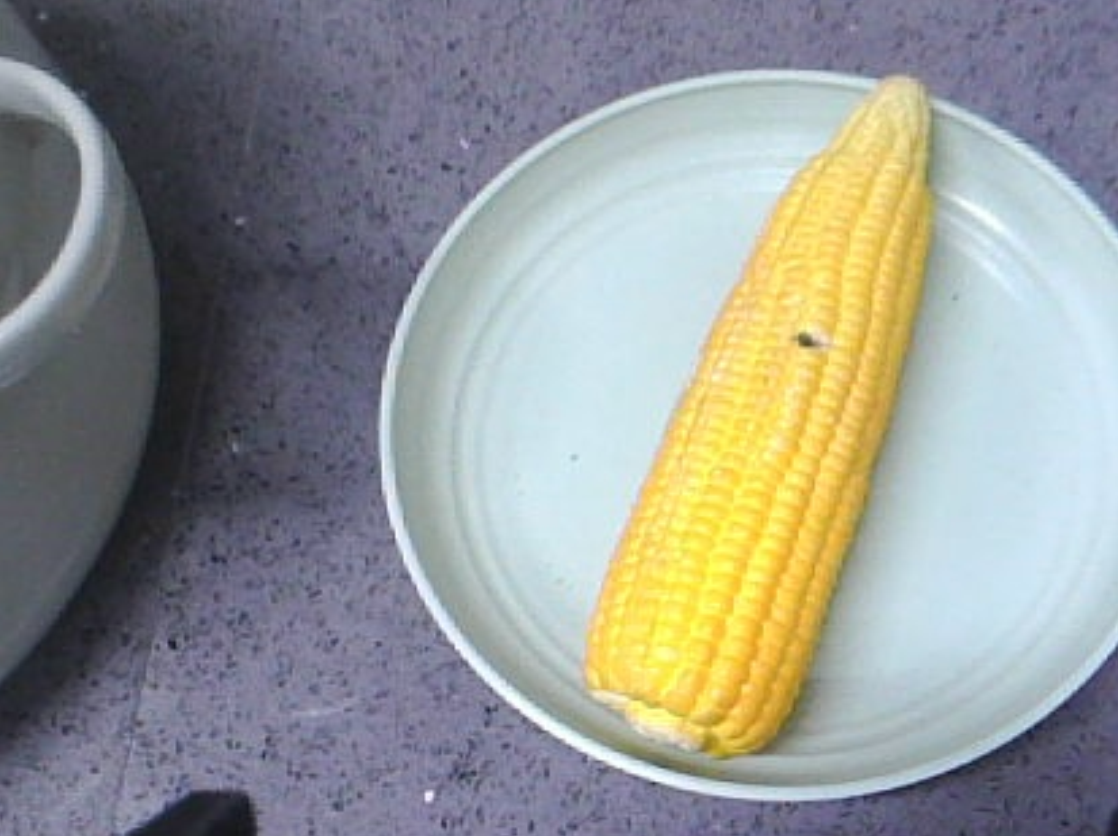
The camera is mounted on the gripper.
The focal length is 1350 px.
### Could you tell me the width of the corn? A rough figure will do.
2 inches

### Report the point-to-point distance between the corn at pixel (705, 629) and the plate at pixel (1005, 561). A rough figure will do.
3 inches

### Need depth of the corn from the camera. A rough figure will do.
11 inches

